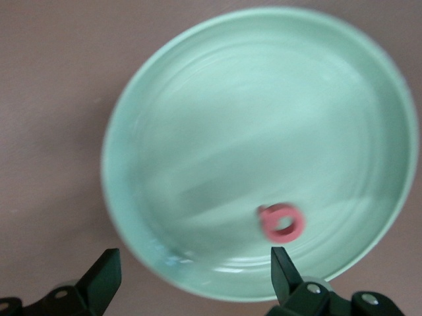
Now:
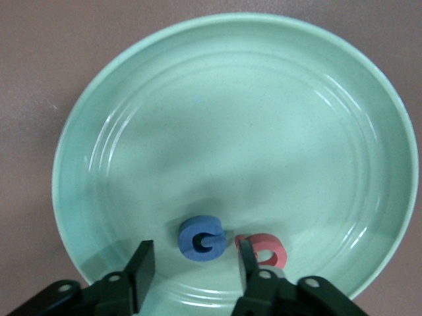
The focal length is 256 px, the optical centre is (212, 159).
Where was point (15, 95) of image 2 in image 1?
[63, 93]
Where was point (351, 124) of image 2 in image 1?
[355, 99]
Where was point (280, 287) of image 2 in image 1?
on the gripper
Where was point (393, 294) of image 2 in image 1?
[401, 255]
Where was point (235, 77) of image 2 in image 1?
[251, 65]
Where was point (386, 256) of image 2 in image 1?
[391, 215]
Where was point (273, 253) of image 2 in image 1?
[292, 222]
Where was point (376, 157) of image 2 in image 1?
[378, 127]
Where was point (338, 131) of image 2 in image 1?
[343, 107]
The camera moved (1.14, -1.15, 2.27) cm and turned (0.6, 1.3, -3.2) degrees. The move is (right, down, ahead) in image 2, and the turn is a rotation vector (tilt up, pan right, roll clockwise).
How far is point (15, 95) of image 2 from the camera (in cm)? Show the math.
Same point in image 1: (63, 93)
Lens distortion: small
With the camera's turn undone = (63, 93) rotated by (-0.6, -1.3, 3.2) degrees = (59, 87)
Disparity in x = 59 - 15 = 44 px
Pixels from centre = 59 - 212 = -153 px
Depth = (focal length * move right - pixels from centre * move ahead) / disparity = (256 * 1.14 - (-153) * 2.27) / 44 = (291.84 - (-347.31)) / 44 = 639.15 / 44 = 14.5 cm
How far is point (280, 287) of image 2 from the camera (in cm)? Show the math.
Same point in image 1: it moves with the camera, so can't triangulate
Depth ≈ 10.9 cm
